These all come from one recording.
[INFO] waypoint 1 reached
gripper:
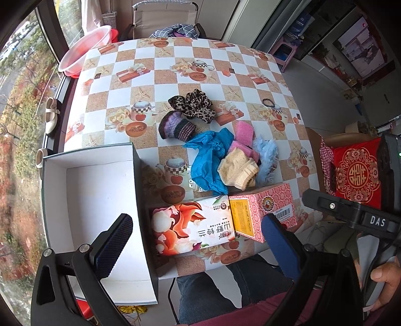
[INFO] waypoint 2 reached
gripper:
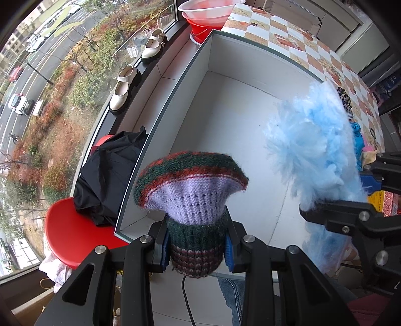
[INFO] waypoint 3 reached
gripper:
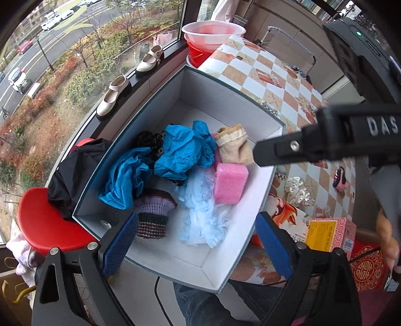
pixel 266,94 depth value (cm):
37
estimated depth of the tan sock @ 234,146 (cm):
23
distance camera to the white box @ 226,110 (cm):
28
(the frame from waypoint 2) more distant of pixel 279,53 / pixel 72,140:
pixel 72,140
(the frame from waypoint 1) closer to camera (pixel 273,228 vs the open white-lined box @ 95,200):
pixel 273,228
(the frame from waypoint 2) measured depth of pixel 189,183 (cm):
8
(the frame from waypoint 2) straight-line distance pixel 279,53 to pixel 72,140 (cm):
211
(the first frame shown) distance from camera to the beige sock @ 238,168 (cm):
27
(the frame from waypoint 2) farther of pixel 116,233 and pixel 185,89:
pixel 185,89
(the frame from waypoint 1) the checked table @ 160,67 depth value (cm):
38
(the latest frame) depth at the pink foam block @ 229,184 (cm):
23
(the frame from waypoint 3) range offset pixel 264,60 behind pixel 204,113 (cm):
11
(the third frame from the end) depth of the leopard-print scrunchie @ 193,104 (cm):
33
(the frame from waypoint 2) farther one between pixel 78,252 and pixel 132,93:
pixel 132,93
